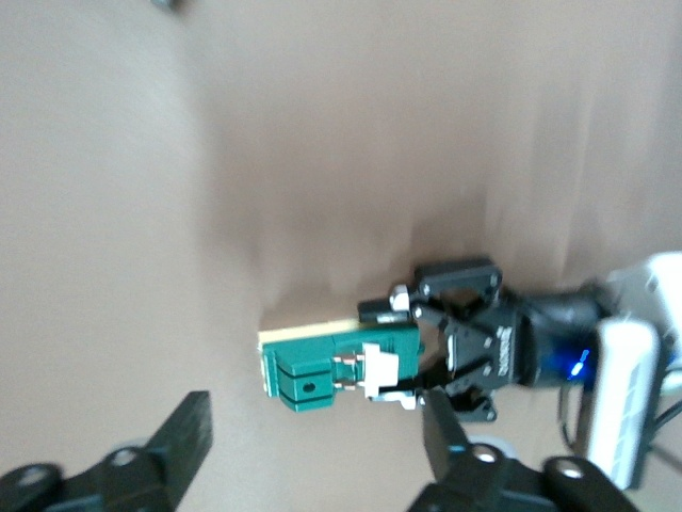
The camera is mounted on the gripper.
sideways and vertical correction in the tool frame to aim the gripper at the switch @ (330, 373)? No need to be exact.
Right by 3 mm; down by 35 mm
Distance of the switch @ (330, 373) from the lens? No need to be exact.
About 286 mm
